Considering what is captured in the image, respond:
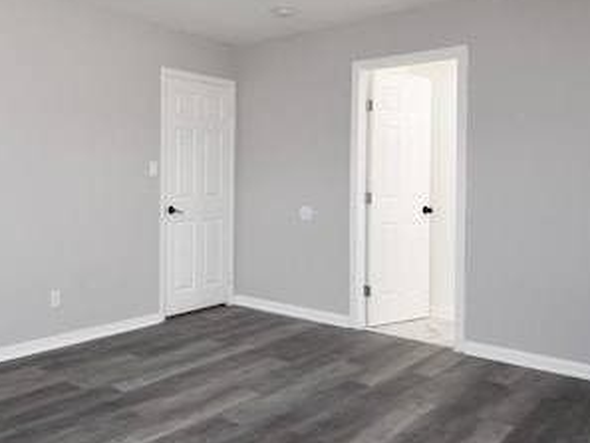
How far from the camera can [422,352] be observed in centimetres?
444

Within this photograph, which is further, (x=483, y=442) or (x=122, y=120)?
(x=122, y=120)

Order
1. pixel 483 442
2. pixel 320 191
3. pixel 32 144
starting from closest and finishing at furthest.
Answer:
pixel 483 442 → pixel 32 144 → pixel 320 191

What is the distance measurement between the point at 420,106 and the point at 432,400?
278 cm

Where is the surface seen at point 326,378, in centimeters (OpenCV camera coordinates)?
(16, 99, 374)

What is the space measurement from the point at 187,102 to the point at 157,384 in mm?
2669

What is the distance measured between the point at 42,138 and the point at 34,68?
499 millimetres

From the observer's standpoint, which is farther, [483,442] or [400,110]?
[400,110]

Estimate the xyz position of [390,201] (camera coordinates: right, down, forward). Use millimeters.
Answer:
(764, -188, 5106)

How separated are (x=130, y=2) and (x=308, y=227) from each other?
2485 mm

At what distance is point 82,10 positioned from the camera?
3.94m

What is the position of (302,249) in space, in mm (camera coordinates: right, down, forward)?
(25, 242, 5243)

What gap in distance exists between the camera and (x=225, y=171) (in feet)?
18.0

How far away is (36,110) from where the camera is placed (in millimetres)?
3655

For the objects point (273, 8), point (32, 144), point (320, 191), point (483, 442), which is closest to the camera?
point (483, 442)

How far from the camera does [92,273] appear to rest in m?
4.18

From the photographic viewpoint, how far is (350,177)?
490 centimetres

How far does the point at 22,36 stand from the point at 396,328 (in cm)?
381

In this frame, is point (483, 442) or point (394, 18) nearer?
point (483, 442)

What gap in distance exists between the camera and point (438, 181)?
5.56 meters

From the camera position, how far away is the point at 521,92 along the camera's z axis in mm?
4239

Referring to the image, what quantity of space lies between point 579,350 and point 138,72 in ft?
12.3

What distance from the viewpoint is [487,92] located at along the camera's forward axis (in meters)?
4.34
